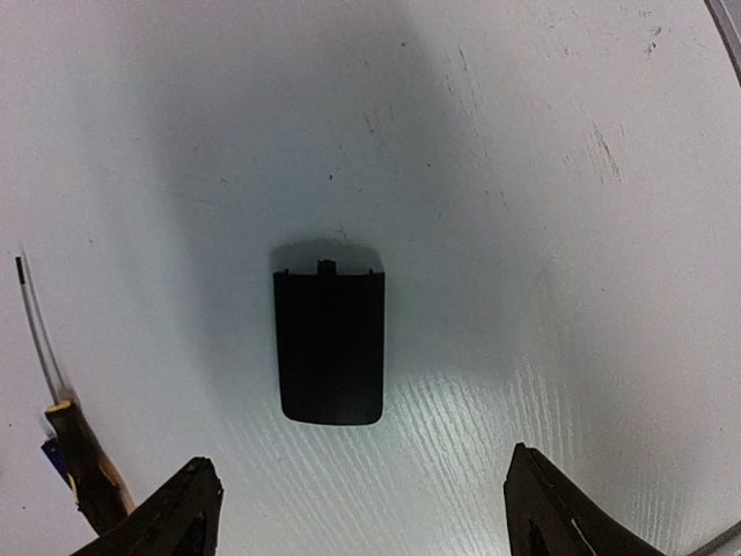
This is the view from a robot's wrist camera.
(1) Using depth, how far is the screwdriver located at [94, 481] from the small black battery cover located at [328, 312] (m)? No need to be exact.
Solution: approximately 0.15m
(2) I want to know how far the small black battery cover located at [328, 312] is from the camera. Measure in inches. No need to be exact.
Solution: approximately 5in
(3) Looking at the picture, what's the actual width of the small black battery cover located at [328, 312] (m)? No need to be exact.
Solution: approximately 0.04m
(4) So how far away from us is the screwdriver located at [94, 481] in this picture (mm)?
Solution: approximately 150mm
